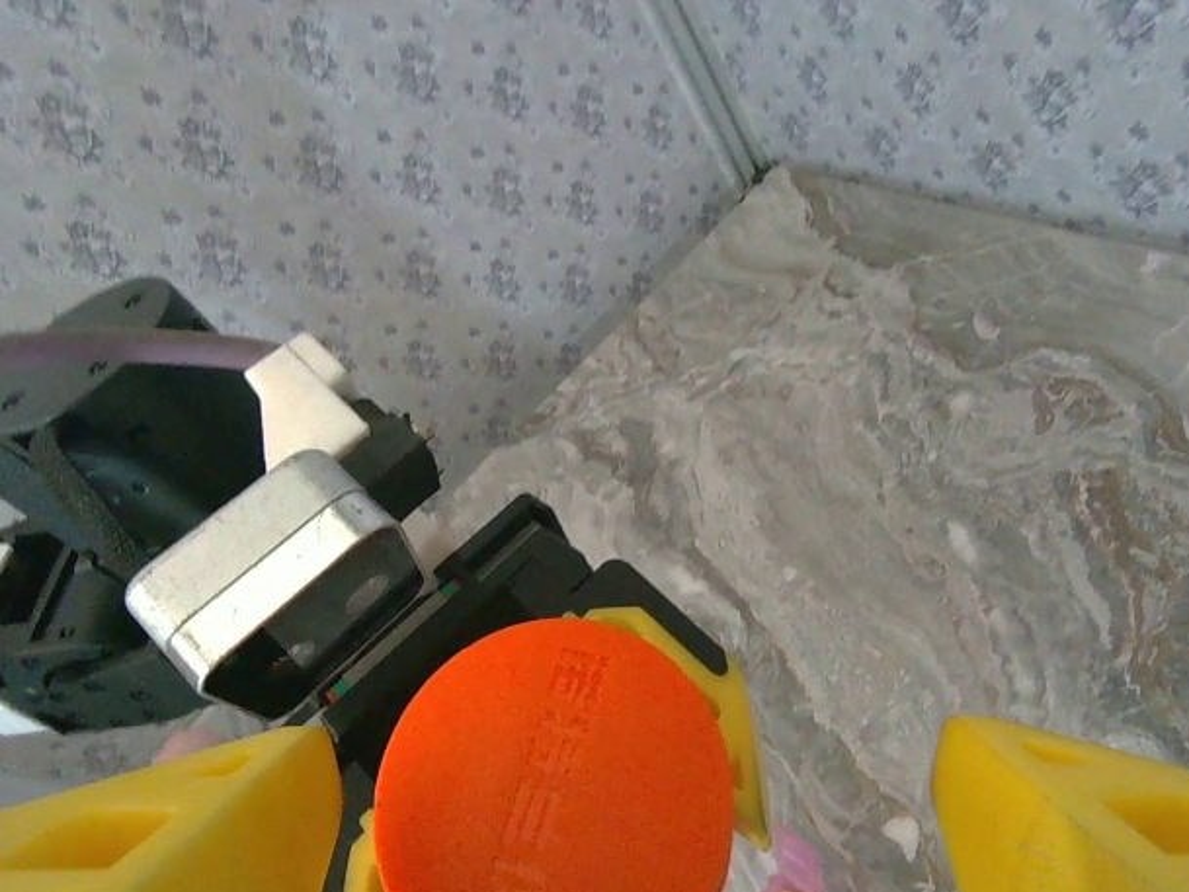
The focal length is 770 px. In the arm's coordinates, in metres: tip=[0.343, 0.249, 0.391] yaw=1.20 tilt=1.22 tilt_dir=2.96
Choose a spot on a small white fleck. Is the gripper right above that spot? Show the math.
Small white fleck: at (901, 830)
Going straight down, the gripper lands at: (685, 792)
Offset right in the picture ≈ -0.033 m, after correcting for the viewing angle (in raw pixels, the point is right of the landing spot)
Offset up in the picture ≈ 0.090 m, after correcting for the viewing angle (in raw pixels, the point is below the landing spot)
Picture right, in the arm's axes = (cos(yaw), sin(yaw)) = (cos(1.20), sin(1.20)) = (0.362, 0.932)
Picture up, in the arm's axes = (-sin(yaw), cos(yaw)) = (-0.932, 0.362)
Move = offset right × picture right + offset up × picture up = -0.033 × (0.362, 0.932) + 0.090 × (-0.932, 0.362) = (-0.096, 0.002) m
New position = tip + move = (0.343, 0.249) + (-0.096, 0.002) = (0.247, 0.251) m
Distance to move = √((-0.096)² + 0.002²) = 0.096 m
Lined up (within 0.02 m)? 0.096 ≥ 0.02, so no
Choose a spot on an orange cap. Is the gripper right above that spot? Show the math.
Orange cap: at (553, 801)
Going straight down, the gripper lands at: (685, 792)
Offset right in the picture ≈ -0.016 m
Offset up in the picture ≈ -0.001 m
Picture right, in the arm's axes = (cos(yaw), sin(yaw)) = (cos(1.20), sin(1.20)) = (0.362, 0.932)
Picture up, in the arm's axes = (-sin(yaw), cos(yaw)) = (-0.932, 0.362)
Move = offset right × picture right + offset up × picture up = -0.016 × (0.362, 0.932) + (-0.001) × (-0.932, 0.362) = (-0.005, -0.015) m
New position = tip + move = (0.343, 0.249) + (-0.005, -0.015) = (0.338, 0.234) m
Distance to move = √((-0.005)² + (-0.015)²) = 0.016 m
Lined up (within 0.02 m)? 0.016 < 0.02, so yes
